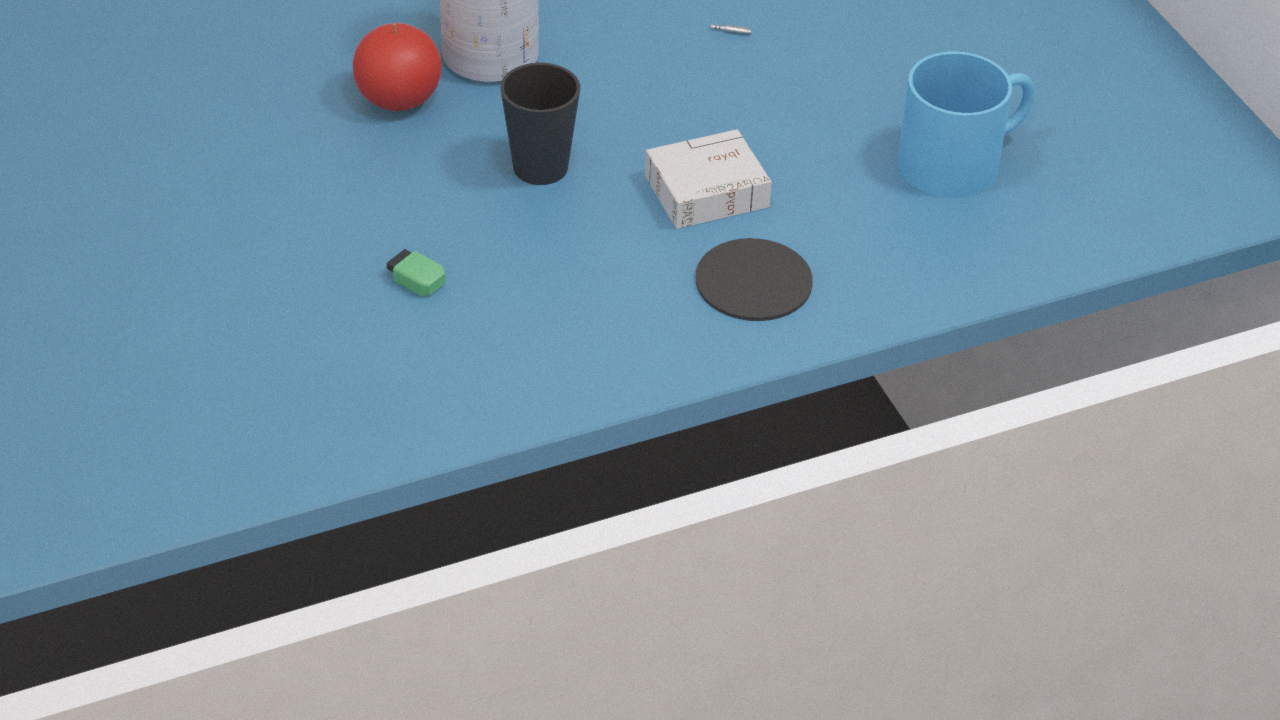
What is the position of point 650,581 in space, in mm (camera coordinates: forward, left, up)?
(1280, -6, -121)

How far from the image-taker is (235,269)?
1.86 meters

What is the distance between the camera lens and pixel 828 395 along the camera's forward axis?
2960 millimetres

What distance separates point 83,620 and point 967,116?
1.29 m

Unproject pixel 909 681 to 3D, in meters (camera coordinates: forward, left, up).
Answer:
(1.455, -0.168, -0.200)

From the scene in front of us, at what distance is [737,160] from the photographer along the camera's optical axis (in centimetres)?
192.5

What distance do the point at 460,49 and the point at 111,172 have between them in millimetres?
315

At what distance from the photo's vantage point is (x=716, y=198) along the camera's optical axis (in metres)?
1.90

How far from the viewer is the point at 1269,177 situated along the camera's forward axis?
197.4 cm

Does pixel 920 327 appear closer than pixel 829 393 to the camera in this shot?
Yes

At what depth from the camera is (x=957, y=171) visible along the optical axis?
1.92 m

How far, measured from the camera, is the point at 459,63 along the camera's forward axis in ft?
6.64

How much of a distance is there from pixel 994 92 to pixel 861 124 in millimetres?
125

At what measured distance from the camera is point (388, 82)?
1.96 metres

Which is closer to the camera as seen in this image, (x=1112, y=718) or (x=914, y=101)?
(x=1112, y=718)

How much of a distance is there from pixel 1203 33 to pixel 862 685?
88.7 centimetres
